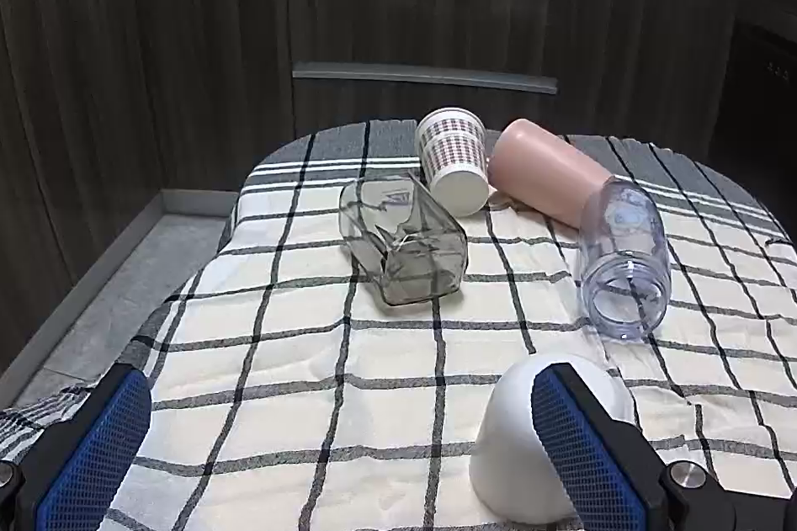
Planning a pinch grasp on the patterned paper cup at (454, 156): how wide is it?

Roughly 0.06 m.

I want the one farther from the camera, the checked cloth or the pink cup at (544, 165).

The pink cup, by depth.

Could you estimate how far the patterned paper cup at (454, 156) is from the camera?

About 0.44 m from the camera.

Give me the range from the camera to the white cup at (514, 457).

Close to 0.19 m.

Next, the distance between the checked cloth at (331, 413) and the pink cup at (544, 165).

Approximately 0.29 m.

